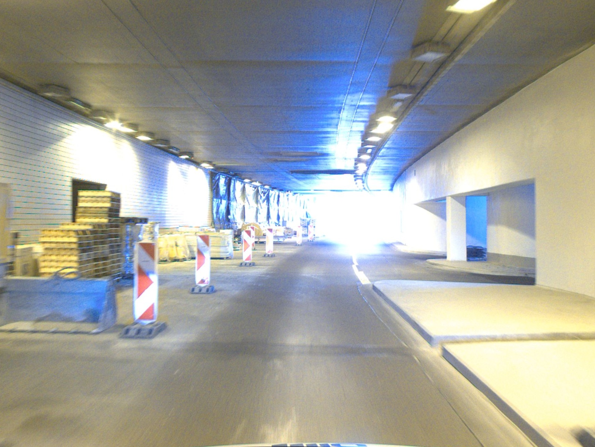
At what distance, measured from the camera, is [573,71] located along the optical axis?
11.4 meters

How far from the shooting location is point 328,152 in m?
27.3

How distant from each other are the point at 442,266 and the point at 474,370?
15.2m

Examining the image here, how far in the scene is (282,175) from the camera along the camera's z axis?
1615 inches

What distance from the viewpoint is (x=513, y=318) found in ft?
28.2

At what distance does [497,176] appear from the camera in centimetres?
1615

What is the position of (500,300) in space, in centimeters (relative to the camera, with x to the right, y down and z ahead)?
(354, 127, 1056)

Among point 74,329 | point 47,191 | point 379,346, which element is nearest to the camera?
point 379,346

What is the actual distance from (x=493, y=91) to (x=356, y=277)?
5.80 m

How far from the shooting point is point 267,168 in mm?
35693

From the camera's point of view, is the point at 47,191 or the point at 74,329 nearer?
the point at 74,329

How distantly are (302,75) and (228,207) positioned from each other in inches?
1145

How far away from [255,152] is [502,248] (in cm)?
1204

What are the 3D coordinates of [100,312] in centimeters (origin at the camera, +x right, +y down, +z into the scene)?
(-284, 122, 862)

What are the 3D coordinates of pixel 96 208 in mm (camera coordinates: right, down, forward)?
(-4654, -341, 13846)

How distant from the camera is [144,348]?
24.2 ft

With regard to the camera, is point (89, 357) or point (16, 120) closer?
point (89, 357)

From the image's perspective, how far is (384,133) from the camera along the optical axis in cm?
2118

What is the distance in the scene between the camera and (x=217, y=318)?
30.9 feet

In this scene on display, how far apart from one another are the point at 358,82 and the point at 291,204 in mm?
56420

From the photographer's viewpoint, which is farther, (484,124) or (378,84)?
(484,124)

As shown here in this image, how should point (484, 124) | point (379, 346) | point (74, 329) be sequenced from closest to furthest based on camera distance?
point (379, 346)
point (74, 329)
point (484, 124)

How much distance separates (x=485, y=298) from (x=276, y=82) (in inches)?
246
